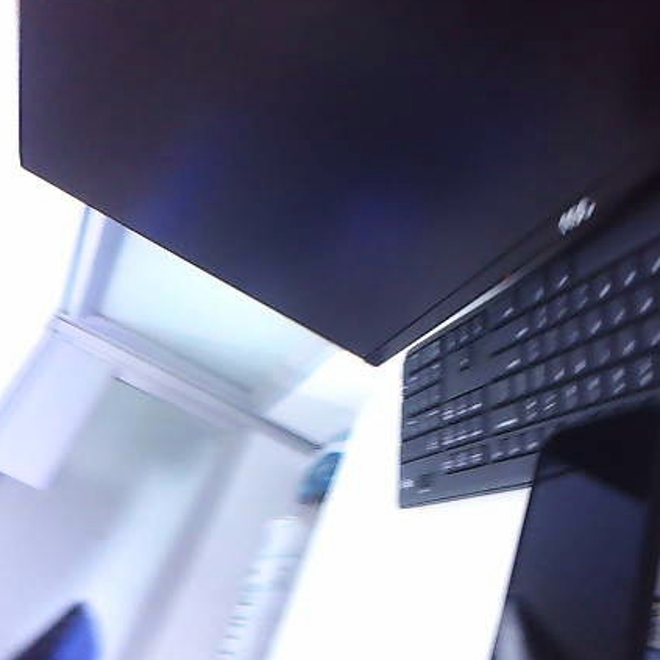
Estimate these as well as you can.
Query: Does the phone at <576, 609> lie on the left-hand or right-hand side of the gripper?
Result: right
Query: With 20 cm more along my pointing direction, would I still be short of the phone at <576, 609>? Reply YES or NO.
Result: NO
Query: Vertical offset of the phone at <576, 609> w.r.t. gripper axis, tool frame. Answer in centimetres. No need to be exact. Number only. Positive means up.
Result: -15
